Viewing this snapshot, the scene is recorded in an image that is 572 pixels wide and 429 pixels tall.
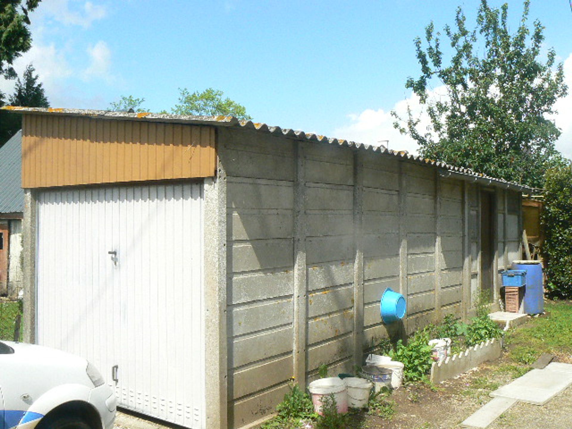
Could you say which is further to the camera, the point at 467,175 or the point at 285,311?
the point at 467,175

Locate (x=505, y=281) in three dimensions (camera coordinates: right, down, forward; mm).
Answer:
(4636, 1405, 12070)

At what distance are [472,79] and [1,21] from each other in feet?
62.0

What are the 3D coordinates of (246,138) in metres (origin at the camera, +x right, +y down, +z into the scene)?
(-0.39, -0.75, 5.66)

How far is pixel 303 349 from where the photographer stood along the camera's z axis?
6348 millimetres

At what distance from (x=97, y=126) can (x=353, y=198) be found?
10.7ft

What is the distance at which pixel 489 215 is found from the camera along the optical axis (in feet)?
40.5

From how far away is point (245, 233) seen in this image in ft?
18.5

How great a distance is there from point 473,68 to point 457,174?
42.9 feet

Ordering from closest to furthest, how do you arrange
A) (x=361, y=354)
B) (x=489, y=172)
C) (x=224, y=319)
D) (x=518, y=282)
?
(x=224, y=319) < (x=361, y=354) < (x=518, y=282) < (x=489, y=172)

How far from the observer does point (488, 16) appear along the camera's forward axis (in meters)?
21.2

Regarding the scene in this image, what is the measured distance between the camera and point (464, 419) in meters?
6.11

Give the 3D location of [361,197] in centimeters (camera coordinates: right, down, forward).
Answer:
(100, -23, 755)

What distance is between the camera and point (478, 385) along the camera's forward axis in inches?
287

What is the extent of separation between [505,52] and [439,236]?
44.5ft

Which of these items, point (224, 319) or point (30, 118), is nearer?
point (224, 319)

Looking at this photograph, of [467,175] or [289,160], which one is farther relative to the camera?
[467,175]

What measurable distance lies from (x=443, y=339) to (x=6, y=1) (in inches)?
934

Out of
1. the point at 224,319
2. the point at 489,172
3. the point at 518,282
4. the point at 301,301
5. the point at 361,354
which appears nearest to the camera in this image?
the point at 224,319

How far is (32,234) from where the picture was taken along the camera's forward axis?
7.49 metres

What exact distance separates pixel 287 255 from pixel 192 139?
1.63 metres

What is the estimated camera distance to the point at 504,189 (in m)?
13.0

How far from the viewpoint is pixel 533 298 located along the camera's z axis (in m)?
12.1
